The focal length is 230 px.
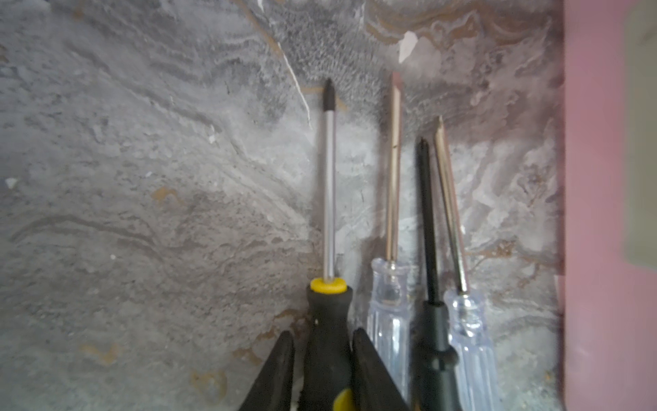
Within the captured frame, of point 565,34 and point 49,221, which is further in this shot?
point 565,34

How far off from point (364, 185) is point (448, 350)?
72 mm

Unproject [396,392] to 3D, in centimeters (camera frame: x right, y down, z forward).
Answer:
(2.1, 4.6, 6.3)

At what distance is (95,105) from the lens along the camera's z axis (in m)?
0.085

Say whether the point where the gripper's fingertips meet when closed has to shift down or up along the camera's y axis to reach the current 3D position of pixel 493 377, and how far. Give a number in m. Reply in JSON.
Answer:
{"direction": "down", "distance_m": 0.021}

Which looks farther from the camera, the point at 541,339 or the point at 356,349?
the point at 541,339

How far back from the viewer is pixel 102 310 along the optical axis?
8.9cm

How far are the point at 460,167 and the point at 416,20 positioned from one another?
6.2cm

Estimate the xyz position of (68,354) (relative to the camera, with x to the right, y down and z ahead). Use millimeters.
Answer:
(-97, 51, 88)

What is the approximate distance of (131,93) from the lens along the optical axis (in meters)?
0.086

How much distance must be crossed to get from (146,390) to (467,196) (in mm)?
156

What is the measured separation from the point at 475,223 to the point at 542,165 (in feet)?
0.138

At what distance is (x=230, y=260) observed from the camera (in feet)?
0.307

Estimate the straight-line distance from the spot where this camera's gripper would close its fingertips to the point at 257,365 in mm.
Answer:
28

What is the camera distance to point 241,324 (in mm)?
96

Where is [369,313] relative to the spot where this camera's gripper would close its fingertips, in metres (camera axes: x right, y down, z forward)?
(0.021, -0.010, 0.006)

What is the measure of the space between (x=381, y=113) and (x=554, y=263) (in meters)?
0.110

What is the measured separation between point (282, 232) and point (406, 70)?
0.273ft

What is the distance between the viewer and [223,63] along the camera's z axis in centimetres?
9.0

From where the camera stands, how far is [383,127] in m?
0.099

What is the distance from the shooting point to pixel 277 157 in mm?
94

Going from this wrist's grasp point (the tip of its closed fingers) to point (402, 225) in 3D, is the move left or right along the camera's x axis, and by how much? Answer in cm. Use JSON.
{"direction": "right", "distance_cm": 3.7}

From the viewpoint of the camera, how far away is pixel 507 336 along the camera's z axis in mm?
111

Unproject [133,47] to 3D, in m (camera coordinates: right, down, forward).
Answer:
(-0.070, -0.057, 0.086)
